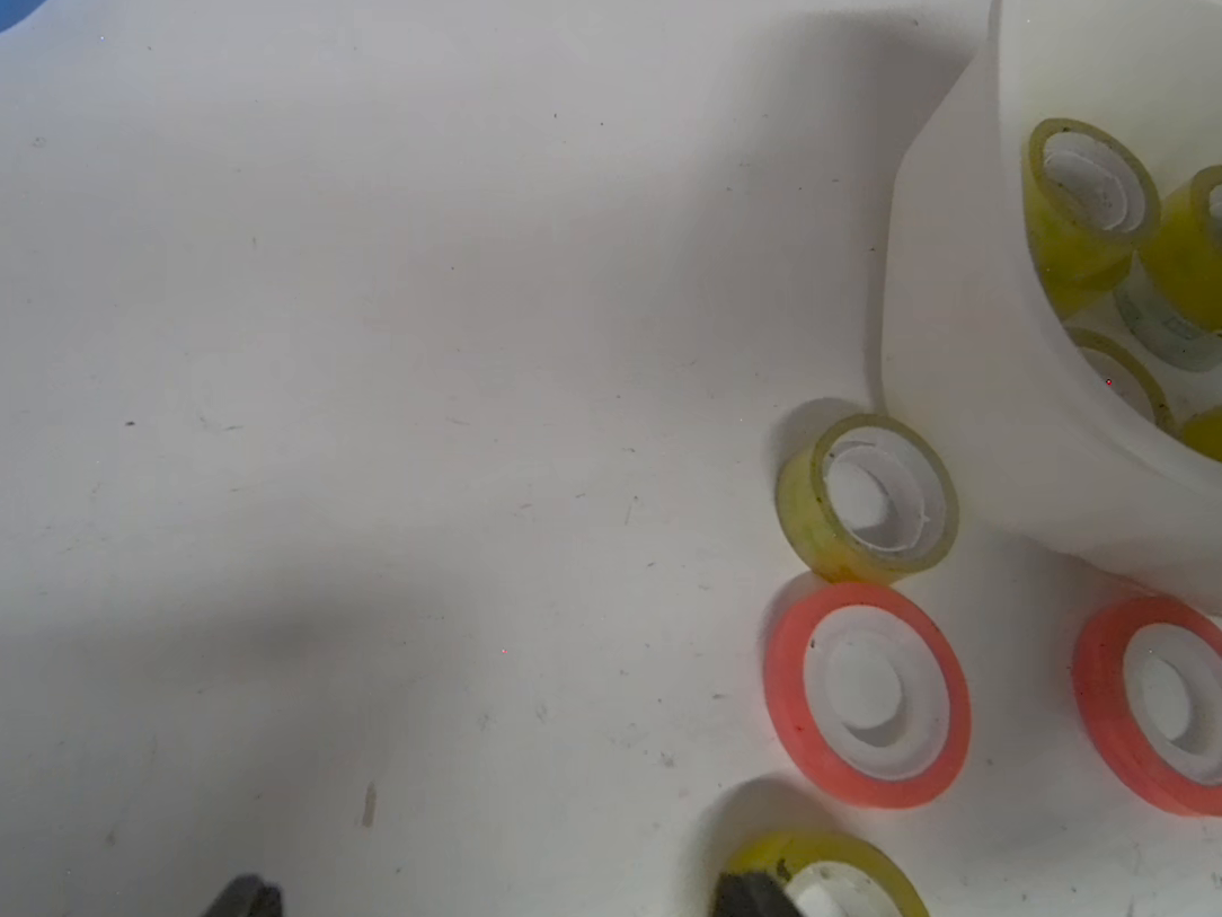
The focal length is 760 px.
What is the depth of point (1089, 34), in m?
0.234
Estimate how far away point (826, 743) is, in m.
0.181
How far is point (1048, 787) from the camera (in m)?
0.197
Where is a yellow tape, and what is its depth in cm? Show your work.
Location: (866, 485)
Endpoints: (789, 541), (942, 465)
Apparent span = sqrt((942 - 789)^2 + (541 - 465)^2) = 171 px
True span ≈ 4.7 cm
Depth = focal length * true span / apparent span = 760 * 4.7 / 171 = 20.9 cm
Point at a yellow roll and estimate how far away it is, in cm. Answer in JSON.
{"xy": [866, 908], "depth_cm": 16.5}
